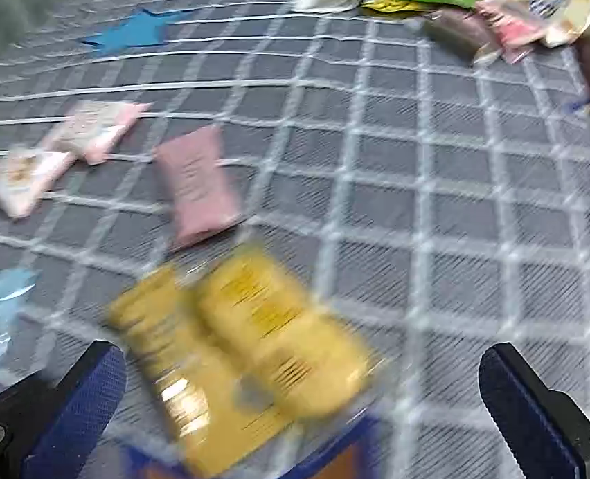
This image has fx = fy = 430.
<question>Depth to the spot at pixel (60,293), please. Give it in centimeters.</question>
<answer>19.8 centimetres</answer>
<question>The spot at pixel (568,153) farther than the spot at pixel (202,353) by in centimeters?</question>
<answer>5.5 centimetres</answer>
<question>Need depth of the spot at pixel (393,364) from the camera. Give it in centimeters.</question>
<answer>16.1 centimetres</answer>
